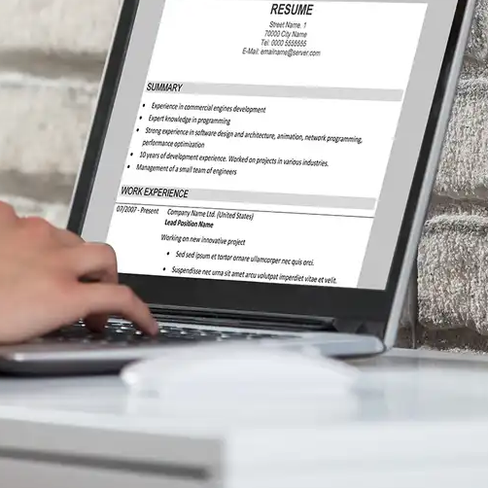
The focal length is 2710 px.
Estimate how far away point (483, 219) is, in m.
1.656
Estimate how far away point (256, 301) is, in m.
1.579
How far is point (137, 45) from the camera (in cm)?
167.6
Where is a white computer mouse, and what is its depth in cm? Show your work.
Position in the image: (240, 373)
Opposite edges: (122, 373), (358, 373)
Span in pixels = 358 - 122 = 236 px
Actual span: about 11.4 cm
Distance = focal length * actual span / span in pixels = 2710 * 11.4 / 236 = 130.9 cm
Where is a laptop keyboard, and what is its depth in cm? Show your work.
Position in the image: (140, 336)
Opposite edges: (37, 339), (289, 336)
Span in pixels = sqrt((289 - 37)^2 + (339 - 336)^2) = 252 px
Actual span: about 13.9 cm
Distance = focal length * actual span / span in pixels = 2710 * 13.9 / 252 = 149.5 cm
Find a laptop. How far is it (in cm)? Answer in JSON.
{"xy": [267, 144], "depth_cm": 160.7}
